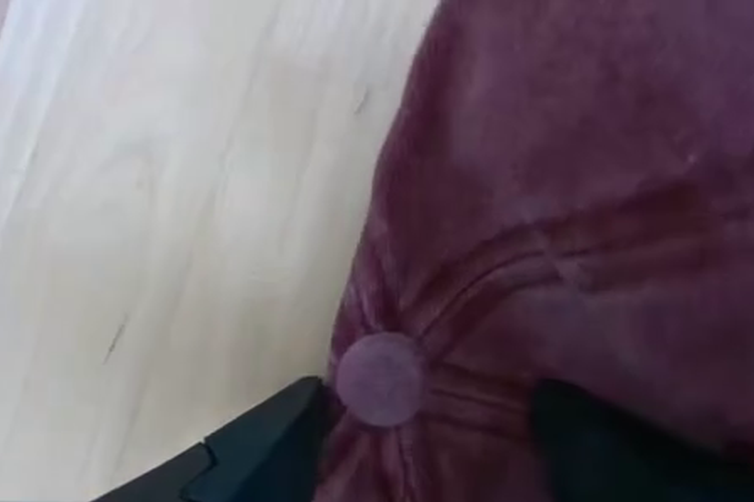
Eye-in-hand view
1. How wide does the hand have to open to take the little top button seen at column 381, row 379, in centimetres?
1.6 centimetres
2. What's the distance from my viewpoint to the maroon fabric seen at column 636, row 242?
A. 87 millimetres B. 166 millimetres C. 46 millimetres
A
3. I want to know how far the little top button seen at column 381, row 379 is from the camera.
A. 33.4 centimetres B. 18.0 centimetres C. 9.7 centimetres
C
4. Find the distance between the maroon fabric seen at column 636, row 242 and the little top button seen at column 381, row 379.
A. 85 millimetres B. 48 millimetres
B
